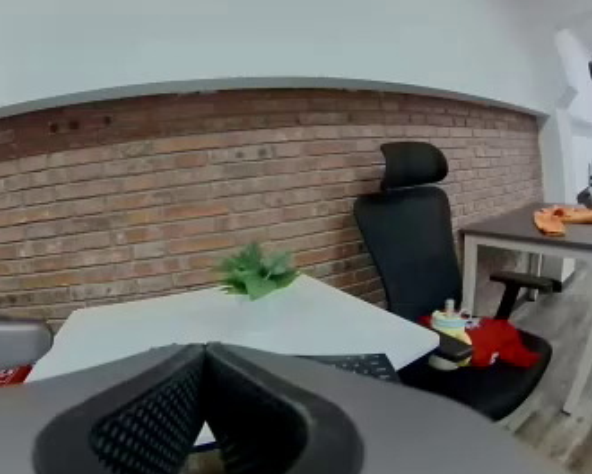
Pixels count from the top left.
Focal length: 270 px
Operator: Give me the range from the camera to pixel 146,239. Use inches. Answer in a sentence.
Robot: Pixel 146,239 has a depth from the camera of 31.4 inches.
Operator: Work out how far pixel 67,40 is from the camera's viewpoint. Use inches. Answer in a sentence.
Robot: Relative to the camera, pixel 67,40 sits at a depth of 19.4 inches.
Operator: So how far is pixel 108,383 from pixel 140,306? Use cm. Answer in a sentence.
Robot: The distance from pixel 108,383 to pixel 140,306 is 80.4 centimeters.
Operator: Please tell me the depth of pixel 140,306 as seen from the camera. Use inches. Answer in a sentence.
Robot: Measured from the camera, pixel 140,306 is 28.7 inches away.
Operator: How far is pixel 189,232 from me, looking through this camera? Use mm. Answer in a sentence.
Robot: Pixel 189,232 is at a depth of 861 millimeters.
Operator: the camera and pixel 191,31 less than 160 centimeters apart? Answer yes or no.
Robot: yes
